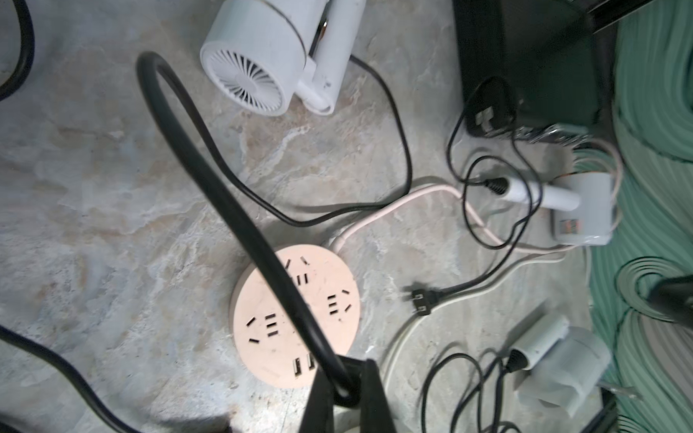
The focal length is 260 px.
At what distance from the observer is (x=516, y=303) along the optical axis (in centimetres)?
40.8

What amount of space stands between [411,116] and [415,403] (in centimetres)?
32.4

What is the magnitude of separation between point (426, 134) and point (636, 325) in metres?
0.60

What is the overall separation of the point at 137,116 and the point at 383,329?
286 millimetres

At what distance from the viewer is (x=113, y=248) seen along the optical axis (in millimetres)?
180

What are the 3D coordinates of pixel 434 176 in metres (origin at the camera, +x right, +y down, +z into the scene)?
(0.115, -0.049, 0.338)

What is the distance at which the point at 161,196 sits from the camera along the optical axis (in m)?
0.20

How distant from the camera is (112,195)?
0.18 metres

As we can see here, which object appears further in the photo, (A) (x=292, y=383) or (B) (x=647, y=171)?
(B) (x=647, y=171)

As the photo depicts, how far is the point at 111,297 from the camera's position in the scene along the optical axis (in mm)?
177

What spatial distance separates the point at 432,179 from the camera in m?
0.34

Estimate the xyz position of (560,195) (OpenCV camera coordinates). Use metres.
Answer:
(0.344, -0.031, 0.413)

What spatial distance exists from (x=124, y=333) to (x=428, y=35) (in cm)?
44.2

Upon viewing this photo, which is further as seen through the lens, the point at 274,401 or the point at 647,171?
the point at 647,171

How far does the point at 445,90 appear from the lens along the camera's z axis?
0.36 m

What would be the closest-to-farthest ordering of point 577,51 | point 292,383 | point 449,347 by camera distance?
1. point 292,383
2. point 449,347
3. point 577,51

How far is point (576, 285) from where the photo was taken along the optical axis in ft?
1.68
